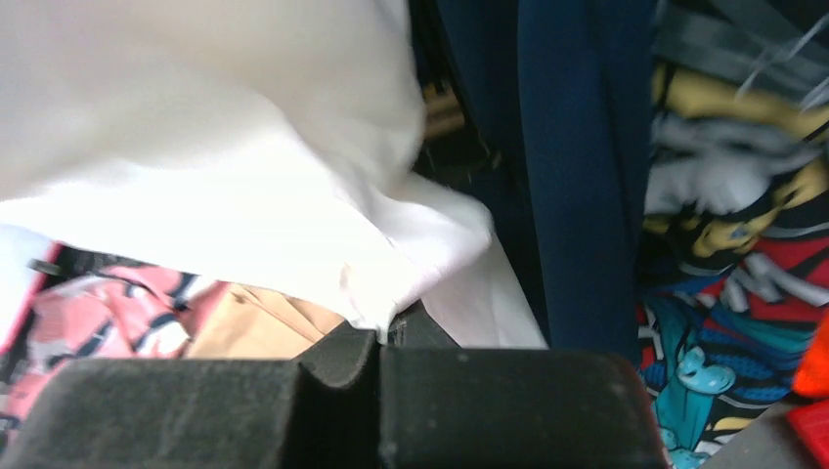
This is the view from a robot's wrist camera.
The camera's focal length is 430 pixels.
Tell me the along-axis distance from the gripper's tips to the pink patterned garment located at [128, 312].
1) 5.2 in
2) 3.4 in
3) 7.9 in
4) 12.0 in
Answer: 1
